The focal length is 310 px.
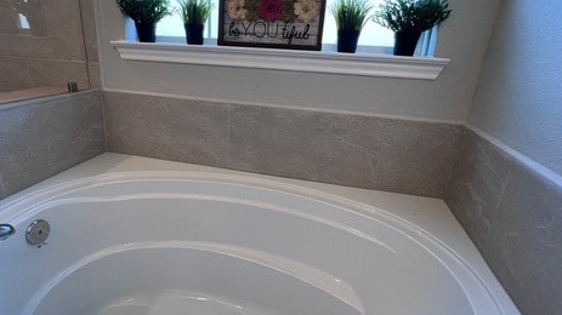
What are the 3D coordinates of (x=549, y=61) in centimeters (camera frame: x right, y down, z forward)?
(60, -22, 74)

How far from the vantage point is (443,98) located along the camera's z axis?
1131mm

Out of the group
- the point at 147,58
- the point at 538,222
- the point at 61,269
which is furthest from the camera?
the point at 147,58

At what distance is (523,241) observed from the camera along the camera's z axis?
0.75m

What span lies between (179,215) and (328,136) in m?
0.67

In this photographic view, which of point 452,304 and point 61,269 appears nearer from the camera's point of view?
point 452,304

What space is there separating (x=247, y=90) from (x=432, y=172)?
78 centimetres

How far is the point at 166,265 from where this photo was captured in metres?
1.23

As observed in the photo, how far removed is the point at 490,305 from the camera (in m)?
0.75

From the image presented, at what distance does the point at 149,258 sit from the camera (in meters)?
1.21

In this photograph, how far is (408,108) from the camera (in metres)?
1.16

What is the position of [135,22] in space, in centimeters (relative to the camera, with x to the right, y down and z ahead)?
(-61, -57, 124)

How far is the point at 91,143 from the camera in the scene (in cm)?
133

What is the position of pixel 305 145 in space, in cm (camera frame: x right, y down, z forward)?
(9, -5, 125)

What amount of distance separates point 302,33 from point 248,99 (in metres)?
0.33

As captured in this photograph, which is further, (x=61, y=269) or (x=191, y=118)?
(x=191, y=118)

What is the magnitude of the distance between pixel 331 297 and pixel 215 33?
3.74 ft

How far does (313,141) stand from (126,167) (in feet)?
2.65

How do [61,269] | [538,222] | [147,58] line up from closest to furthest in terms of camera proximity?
[538,222]
[61,269]
[147,58]

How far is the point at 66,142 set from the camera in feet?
3.88

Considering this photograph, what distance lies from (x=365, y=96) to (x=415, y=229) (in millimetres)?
490

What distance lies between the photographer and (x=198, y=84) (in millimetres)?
1263
